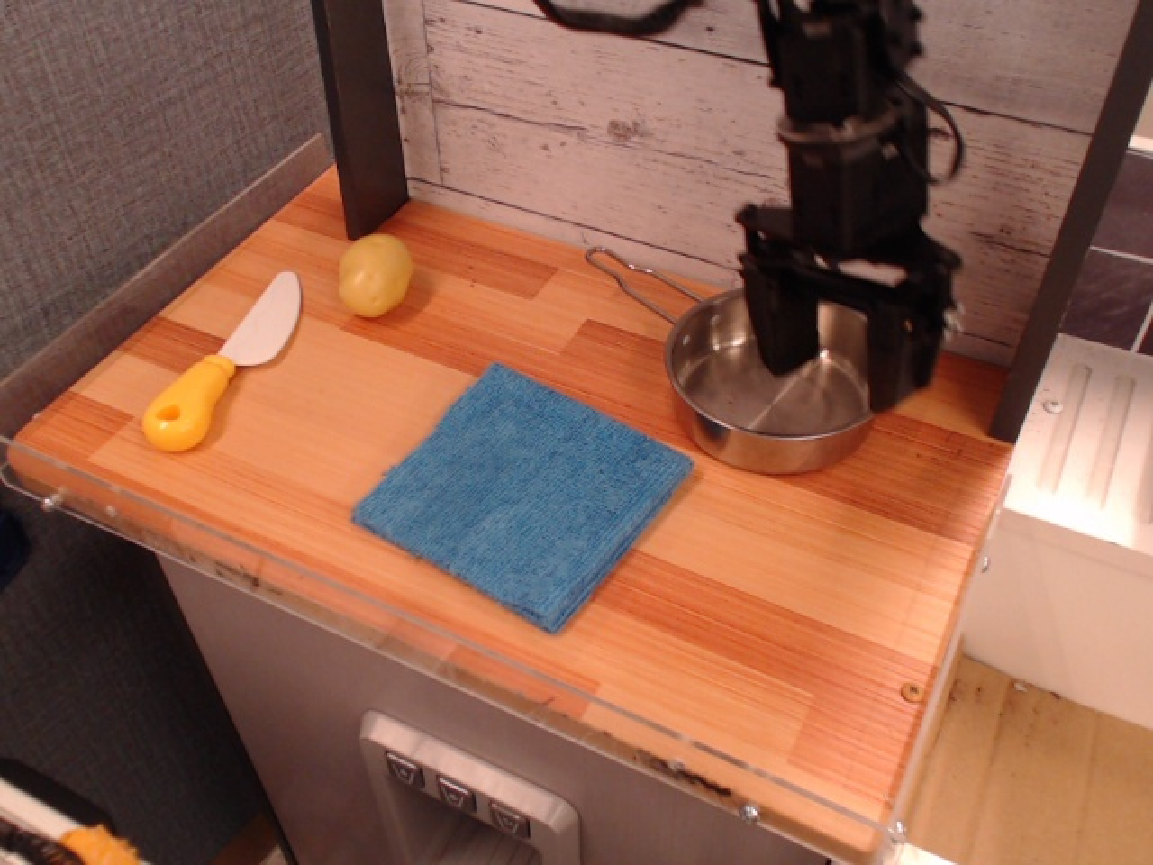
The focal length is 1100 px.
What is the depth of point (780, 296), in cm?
44.6
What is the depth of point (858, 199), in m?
0.391
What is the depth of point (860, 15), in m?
0.368
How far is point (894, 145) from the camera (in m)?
0.393
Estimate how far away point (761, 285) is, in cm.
43.9
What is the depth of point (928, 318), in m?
0.391
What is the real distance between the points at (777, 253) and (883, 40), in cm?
10.2
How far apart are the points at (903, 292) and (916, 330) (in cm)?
1.5
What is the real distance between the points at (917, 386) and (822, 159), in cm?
10.0
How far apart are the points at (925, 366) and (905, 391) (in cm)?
1.2
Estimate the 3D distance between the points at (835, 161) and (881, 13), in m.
0.051
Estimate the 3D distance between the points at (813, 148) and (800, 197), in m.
0.028
